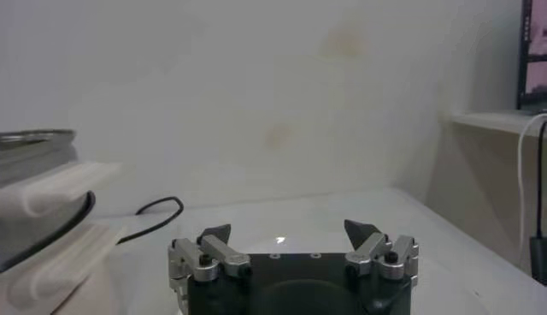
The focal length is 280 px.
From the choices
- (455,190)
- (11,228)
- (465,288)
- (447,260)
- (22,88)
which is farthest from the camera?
(455,190)

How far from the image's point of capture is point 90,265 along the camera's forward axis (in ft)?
0.700

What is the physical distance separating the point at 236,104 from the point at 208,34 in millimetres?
139

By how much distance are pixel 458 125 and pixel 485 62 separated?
0.468ft

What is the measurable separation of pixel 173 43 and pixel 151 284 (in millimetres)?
416

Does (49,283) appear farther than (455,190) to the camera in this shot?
No

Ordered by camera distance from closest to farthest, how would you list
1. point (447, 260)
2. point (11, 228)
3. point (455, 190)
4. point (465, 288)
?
point (11, 228) → point (465, 288) → point (447, 260) → point (455, 190)

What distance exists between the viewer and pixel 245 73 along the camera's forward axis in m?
0.555

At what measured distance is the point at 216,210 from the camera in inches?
23.41

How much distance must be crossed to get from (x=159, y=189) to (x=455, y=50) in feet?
2.285

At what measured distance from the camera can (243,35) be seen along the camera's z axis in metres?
0.535

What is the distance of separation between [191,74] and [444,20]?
526 millimetres

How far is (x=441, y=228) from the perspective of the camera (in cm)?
46.3

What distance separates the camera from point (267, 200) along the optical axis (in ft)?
2.047

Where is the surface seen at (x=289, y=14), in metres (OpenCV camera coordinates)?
(0.026, -0.281, 0.534)

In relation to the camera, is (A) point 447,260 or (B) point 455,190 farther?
(B) point 455,190

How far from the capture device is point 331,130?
1.997ft

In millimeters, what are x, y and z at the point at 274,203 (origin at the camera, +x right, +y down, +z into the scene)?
(-2, 87, 611)

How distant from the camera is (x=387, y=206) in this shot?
557 millimetres

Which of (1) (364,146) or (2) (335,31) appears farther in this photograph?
(1) (364,146)

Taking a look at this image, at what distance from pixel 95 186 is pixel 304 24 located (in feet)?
1.554

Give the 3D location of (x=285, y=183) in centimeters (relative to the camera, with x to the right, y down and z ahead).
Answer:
(2.3, 4.6, 63.0)

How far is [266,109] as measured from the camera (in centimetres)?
58.0
